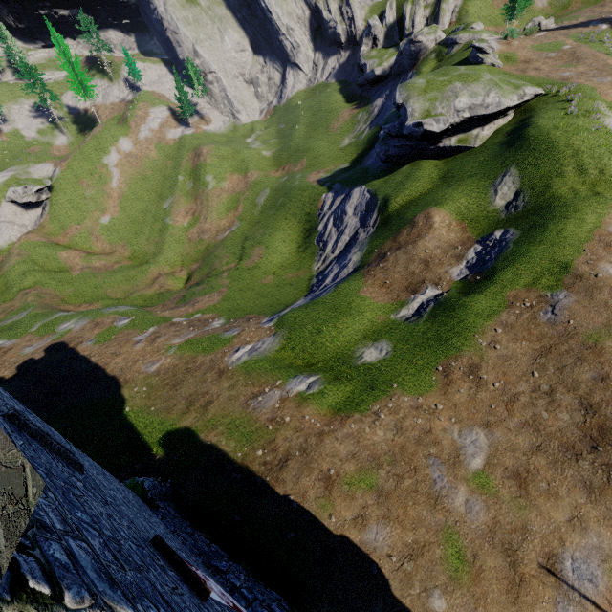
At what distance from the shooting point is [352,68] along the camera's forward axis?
64625 millimetres

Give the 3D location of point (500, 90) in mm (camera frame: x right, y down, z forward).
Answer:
(18591, -20601, 29234)

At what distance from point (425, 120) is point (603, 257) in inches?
796

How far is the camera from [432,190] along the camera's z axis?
30.4m

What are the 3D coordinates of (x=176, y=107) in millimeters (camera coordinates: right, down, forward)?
(-27179, -41622, 64188)

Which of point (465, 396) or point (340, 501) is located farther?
point (465, 396)

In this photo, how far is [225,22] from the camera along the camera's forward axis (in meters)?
68.6

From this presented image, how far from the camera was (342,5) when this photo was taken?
6234cm

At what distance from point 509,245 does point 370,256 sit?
11722mm

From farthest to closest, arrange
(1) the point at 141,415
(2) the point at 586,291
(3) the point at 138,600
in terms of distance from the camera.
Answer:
(1) the point at 141,415
(2) the point at 586,291
(3) the point at 138,600

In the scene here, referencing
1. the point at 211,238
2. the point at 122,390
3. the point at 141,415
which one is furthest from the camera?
the point at 211,238

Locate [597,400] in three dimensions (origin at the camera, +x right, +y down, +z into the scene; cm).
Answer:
(1328, 430, 1396)

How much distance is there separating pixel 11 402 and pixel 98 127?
75639mm

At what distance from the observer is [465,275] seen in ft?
75.4

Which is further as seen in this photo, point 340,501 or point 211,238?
point 211,238

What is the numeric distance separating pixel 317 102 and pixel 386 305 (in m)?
57.8

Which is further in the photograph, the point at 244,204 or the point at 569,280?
the point at 244,204

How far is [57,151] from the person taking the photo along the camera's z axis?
64.5 m

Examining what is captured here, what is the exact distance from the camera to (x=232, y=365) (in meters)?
23.5

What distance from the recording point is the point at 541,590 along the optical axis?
35.1 feet

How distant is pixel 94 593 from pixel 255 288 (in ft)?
118

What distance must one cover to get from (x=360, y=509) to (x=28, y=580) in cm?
1413

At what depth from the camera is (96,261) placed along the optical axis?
167 ft
